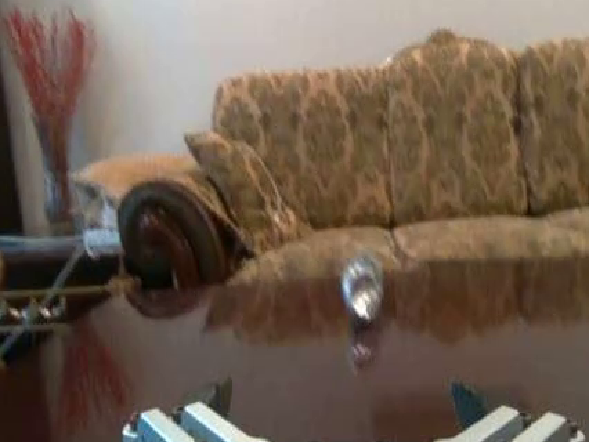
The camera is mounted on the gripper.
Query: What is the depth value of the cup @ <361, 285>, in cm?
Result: 60.7cm
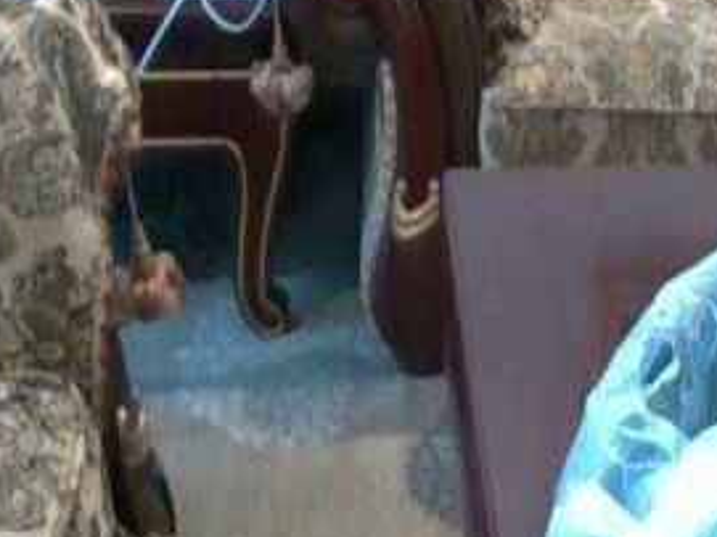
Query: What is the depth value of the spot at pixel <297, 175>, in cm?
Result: 161.7cm
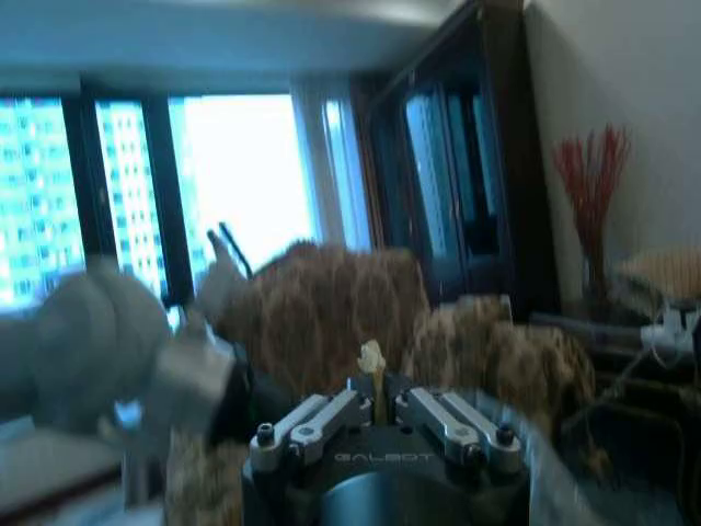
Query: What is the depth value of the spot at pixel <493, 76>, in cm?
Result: 177.1cm
